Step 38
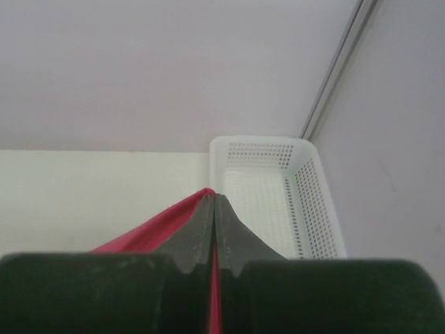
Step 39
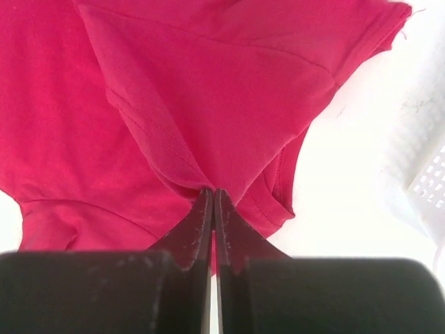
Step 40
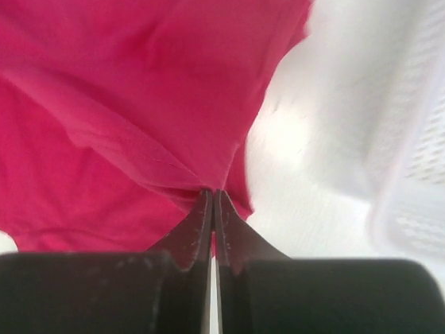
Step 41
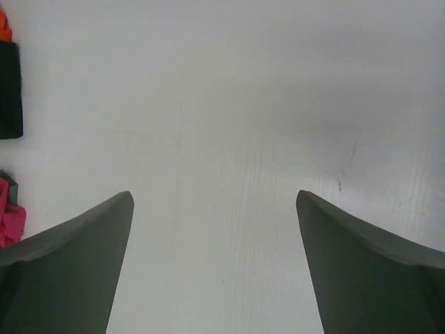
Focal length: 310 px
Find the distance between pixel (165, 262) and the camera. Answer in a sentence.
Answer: I'd estimate 18.1 inches.
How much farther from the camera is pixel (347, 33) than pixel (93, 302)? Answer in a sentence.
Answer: My estimate is 8.8 inches.
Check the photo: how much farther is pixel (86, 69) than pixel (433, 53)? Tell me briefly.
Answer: 8.5 inches more distance.
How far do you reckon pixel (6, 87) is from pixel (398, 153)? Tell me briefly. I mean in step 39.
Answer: Looks like 14.3 inches.
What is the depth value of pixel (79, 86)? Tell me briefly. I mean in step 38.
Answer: Around 25.7 inches.
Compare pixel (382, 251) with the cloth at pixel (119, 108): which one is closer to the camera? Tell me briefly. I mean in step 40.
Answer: The cloth at pixel (119, 108), by the look of it.
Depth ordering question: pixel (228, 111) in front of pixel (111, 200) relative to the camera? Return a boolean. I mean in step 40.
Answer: True
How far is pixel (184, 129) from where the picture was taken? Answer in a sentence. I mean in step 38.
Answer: The depth is 30.8 inches.
